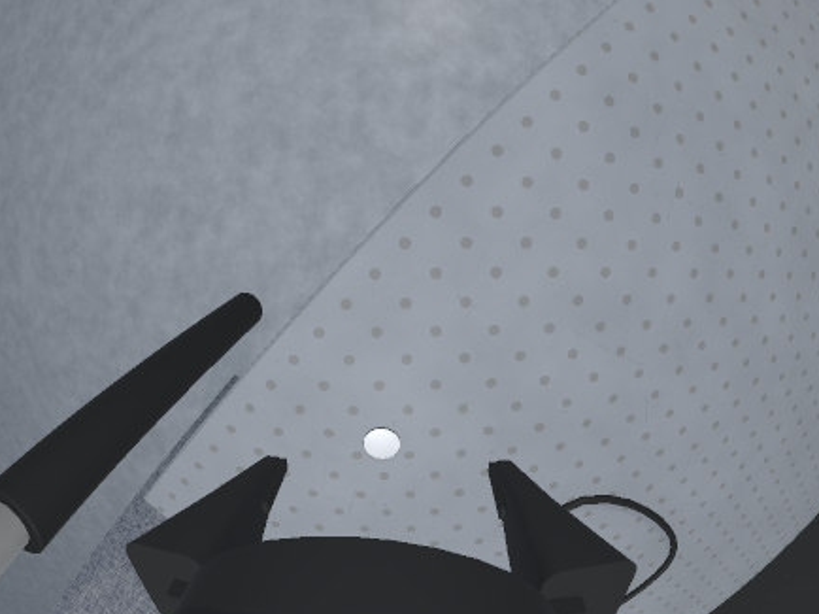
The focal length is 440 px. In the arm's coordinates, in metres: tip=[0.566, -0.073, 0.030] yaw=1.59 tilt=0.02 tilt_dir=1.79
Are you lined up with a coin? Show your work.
Coin: pixel (382, 443)
Spot straight below the gripper: (394, 351)
Gap right in the image: about -0.009 m
Gap up in the image: about -0.061 m
Image right, in the arm's axes = (cos(yaw), sin(yaw)) = (cos(1.59), sin(1.59)) = (-0.019, 1.000)
Image up, in the arm's axes = (-sin(yaw), cos(yaw)) = (-1.000, -0.019)
Move = gap right * image right + gap up * image up = -0.009 * (-0.019, 1.000) + (-0.061) * (-1.000, -0.019) = (0.061, -0.008) m
Goal = tip + move = (0.566, -0.073) + (0.061, -0.008) = (0.627, -0.081) m
Distance to move = sqrt(0.061^2 + (-0.008)^2) = 0.062 m
Lined up (within 0.02 m)? 0.062 >= 0.02, so no
